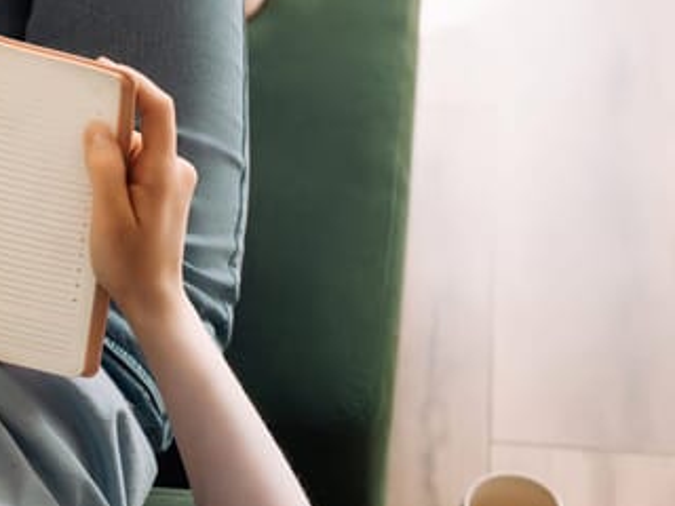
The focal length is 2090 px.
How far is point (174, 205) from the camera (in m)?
1.295
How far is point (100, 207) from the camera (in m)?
1.279
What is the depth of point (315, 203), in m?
1.609
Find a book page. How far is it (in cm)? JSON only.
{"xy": [7, 201], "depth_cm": 129.7}
